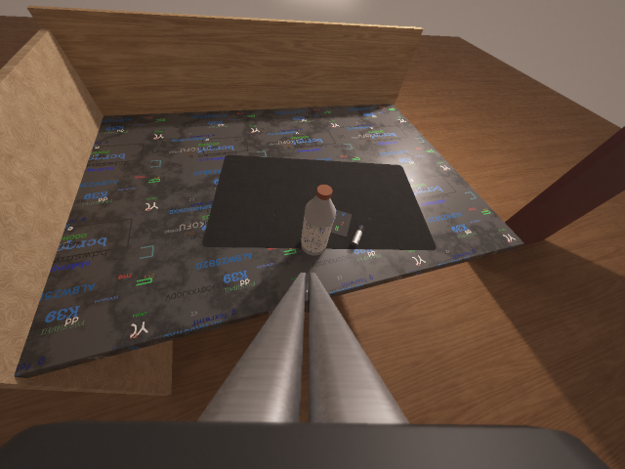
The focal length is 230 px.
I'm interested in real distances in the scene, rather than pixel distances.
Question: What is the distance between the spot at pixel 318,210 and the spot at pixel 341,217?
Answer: 21.5 centimeters

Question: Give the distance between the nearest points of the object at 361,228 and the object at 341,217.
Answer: 1.9 centimeters

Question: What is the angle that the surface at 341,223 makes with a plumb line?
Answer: 90°

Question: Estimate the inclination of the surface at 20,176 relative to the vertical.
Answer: 0°

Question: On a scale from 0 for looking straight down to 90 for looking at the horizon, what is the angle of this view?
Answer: 36°

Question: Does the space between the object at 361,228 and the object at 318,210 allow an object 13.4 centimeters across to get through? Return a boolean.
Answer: False

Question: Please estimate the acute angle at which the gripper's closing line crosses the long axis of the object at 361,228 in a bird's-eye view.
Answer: 66°

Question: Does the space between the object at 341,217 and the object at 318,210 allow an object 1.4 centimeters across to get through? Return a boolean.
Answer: True

